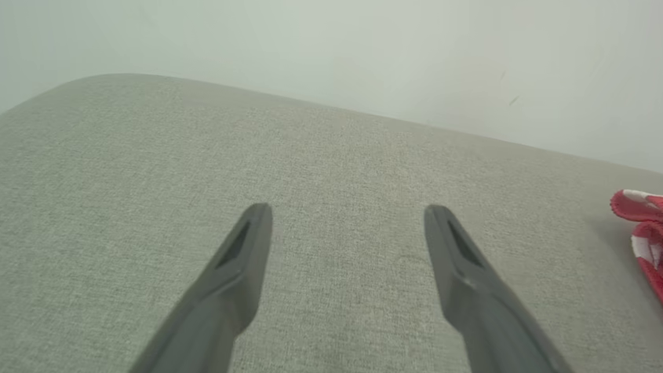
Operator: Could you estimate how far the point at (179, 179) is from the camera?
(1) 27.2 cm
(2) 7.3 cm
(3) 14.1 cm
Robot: (1) 27.2 cm
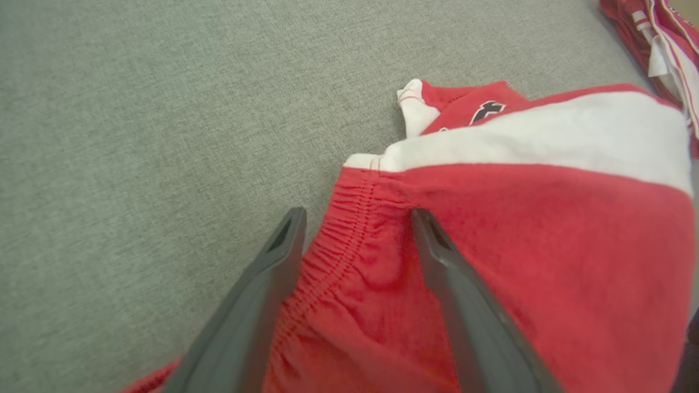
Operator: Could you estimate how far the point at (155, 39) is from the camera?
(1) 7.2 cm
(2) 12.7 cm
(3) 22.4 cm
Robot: (2) 12.7 cm
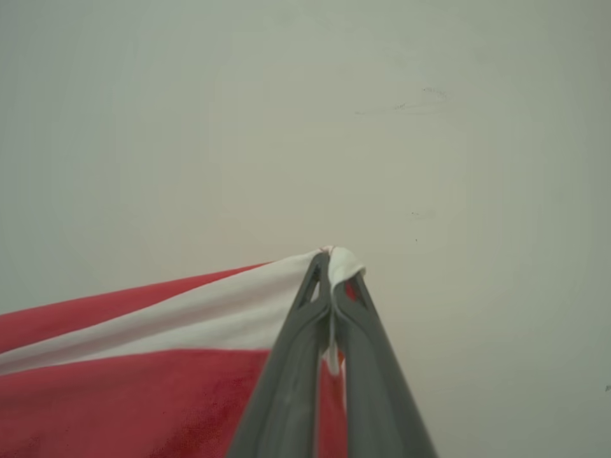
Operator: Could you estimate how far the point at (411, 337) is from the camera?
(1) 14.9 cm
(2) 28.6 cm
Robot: (2) 28.6 cm
